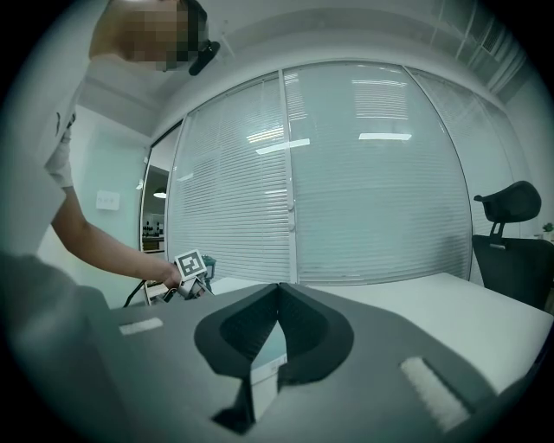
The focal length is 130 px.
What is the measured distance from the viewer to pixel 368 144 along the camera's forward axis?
1.723ft

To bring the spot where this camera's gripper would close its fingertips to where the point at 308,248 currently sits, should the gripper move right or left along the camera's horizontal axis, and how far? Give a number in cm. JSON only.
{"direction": "right", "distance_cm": 14.2}

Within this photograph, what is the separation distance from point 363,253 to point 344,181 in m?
0.337

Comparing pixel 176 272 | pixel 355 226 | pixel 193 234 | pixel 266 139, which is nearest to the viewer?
pixel 176 272

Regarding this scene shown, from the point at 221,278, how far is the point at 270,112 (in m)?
1.088

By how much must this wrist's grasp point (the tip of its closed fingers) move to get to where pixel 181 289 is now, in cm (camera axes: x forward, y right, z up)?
(13.3, -21.8, -10.7)

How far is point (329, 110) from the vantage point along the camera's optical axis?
0.589 metres

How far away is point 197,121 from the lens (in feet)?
3.063

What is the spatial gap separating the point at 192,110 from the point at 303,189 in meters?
1.427

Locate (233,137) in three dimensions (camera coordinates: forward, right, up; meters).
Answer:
(0.776, -0.313, 0.562)

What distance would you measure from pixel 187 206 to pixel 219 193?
0.322 meters

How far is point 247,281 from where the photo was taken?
63.3 cm

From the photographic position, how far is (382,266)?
489mm

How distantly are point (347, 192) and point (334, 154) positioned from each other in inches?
7.93

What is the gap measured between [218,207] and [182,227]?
390mm

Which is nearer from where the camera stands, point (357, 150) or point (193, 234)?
point (357, 150)

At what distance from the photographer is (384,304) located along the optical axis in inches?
12.67

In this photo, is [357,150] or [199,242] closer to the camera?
[357,150]

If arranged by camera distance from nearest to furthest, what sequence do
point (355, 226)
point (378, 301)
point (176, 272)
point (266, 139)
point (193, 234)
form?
point (176, 272), point (378, 301), point (355, 226), point (266, 139), point (193, 234)

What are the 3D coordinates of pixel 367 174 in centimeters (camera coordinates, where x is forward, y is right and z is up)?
(52.6, 40.8, 21.2)

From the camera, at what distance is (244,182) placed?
0.718 metres

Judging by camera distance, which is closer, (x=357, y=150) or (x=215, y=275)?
(x=357, y=150)

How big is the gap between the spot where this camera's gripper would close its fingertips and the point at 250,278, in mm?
630

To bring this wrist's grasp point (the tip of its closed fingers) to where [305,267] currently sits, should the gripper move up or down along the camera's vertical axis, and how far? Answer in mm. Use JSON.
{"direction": "down", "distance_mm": 173}

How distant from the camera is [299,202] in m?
0.619

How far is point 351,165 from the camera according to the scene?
54.9cm

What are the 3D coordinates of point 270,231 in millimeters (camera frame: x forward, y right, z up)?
(652, -45, -58)
